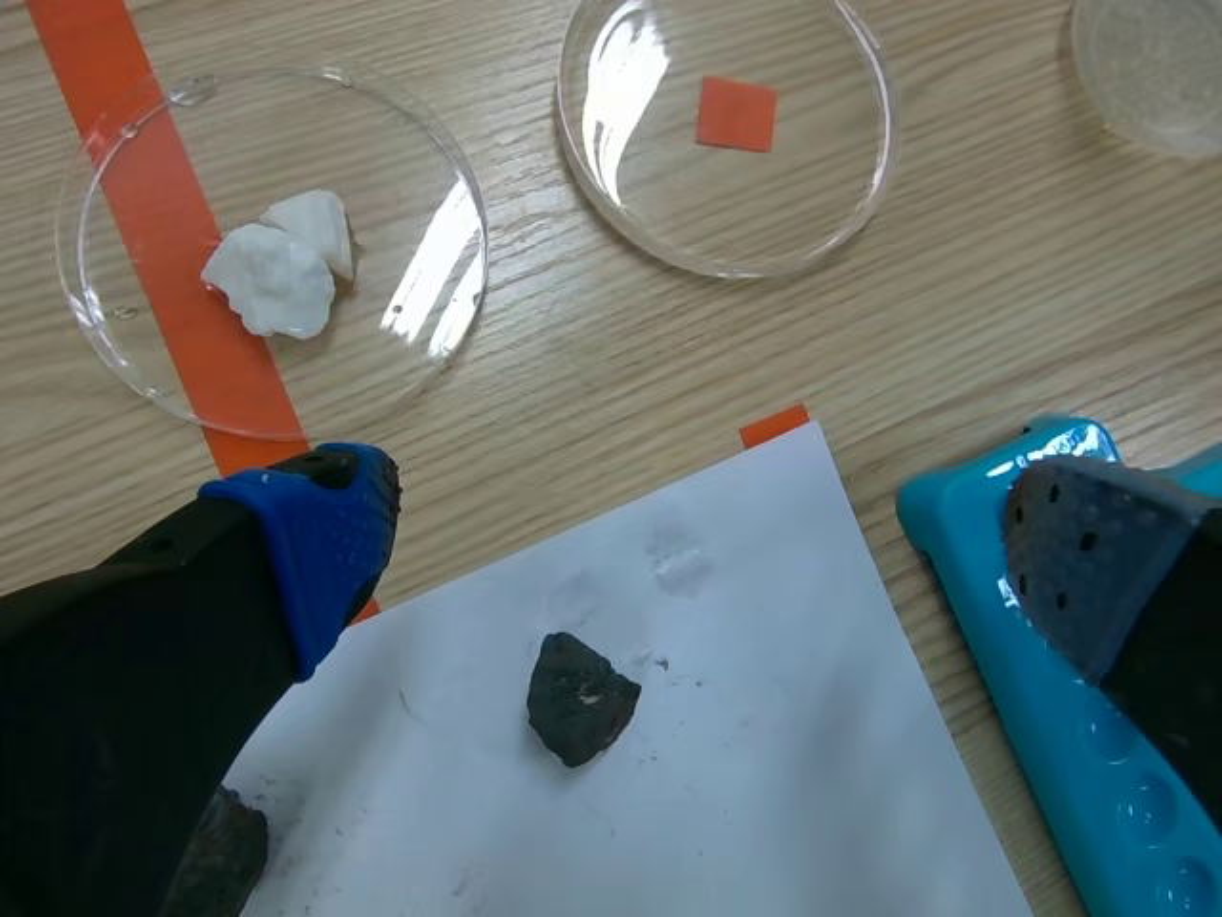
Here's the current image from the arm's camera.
Query: Determine whether the dark stone is narrower than 40 mm. Reply YES or NO.
Result: YES.
Query: How far is it from the dark stone at pixel (583, 698) over to the white sheet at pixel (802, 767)? Reply in plain English.
Result: Around 61 mm.
Query: What is the distance between the camera and the dish? Reply in plain English.
Result: I'd say 182 mm.
